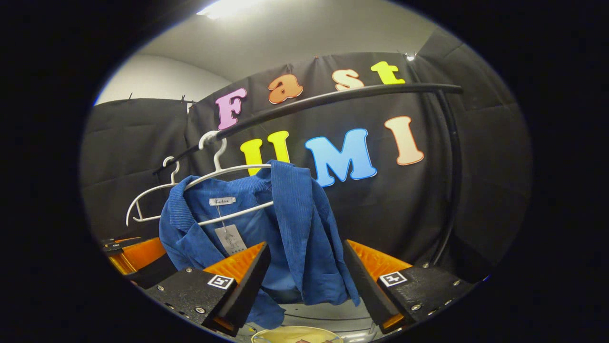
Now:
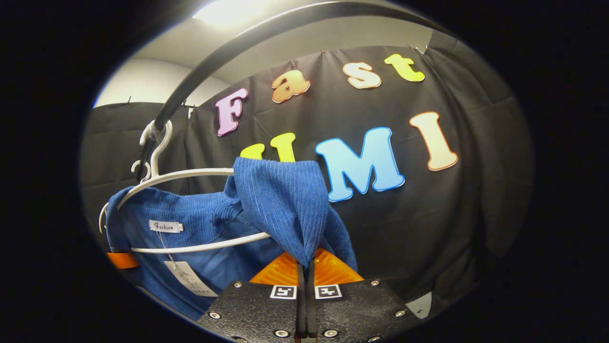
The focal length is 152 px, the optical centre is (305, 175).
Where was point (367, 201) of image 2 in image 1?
[346, 187]
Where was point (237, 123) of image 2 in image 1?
[236, 119]
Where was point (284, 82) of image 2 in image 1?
[280, 85]
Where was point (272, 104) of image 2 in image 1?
[269, 105]
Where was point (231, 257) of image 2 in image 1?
[263, 216]
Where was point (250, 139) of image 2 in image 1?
[248, 135]
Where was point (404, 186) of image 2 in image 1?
[376, 176]
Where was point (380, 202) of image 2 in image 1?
[356, 189]
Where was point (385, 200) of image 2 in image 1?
[361, 187]
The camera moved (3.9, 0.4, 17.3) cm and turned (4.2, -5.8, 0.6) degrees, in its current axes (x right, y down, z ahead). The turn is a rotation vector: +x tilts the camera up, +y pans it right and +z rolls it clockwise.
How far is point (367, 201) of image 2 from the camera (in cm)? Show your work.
In image 1: (346, 187)
Lens distortion: too large to triangulate
Depth: about 64.8 cm
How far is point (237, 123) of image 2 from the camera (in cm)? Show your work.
In image 1: (236, 119)
Lens distortion: too large to triangulate
Depth: about 84.5 cm
